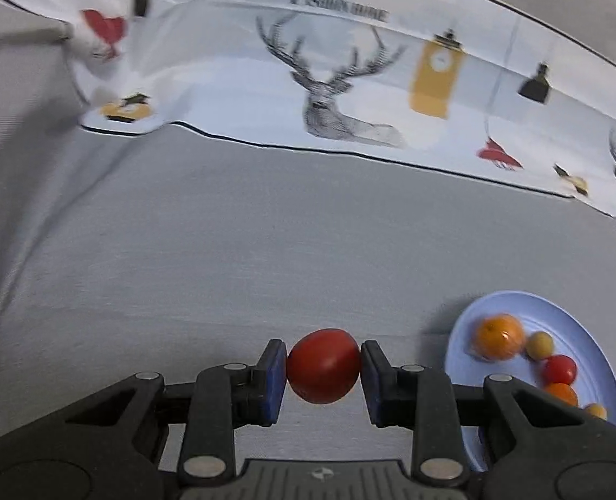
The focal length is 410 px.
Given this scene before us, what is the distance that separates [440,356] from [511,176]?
0.312 m

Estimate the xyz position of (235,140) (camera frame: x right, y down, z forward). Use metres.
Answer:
(-0.074, -0.110, 0.393)

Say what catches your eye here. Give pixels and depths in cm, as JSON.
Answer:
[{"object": "blue plate", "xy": [591, 340], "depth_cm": 30.5}, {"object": "grey cloth", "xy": [175, 241], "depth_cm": 29.9}]

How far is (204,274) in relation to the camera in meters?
0.289

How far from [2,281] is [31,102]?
5.14 inches

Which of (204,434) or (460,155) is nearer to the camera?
(204,434)

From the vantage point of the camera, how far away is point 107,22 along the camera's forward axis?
1.022ft

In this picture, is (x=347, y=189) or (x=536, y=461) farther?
(x=347, y=189)

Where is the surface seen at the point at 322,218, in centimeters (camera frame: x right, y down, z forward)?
(1.3, -2.7, 35.6)

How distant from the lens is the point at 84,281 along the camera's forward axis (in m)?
0.258

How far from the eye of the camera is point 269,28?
44.3cm

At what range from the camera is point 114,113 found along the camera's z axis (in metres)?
0.386

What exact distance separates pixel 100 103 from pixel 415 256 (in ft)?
1.175

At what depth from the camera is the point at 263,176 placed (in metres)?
0.370

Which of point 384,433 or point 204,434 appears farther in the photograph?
point 384,433

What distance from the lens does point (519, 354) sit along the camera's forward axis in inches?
12.04

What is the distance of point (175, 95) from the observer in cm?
41.6

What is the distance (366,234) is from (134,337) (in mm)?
213
